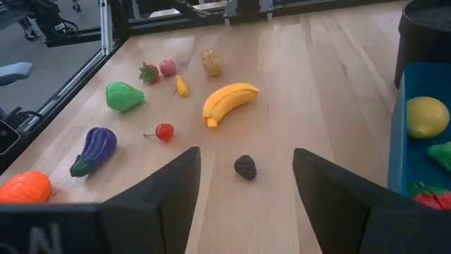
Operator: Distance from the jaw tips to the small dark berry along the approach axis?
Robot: 128 millimeters
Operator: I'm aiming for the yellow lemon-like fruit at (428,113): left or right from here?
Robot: right
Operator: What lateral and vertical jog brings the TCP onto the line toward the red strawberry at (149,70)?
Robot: left by 155 millimeters / up by 2 millimeters
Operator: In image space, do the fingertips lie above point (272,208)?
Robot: yes
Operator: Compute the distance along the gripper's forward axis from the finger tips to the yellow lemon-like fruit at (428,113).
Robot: 126 millimeters
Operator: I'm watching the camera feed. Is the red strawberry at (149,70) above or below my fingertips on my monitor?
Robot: above
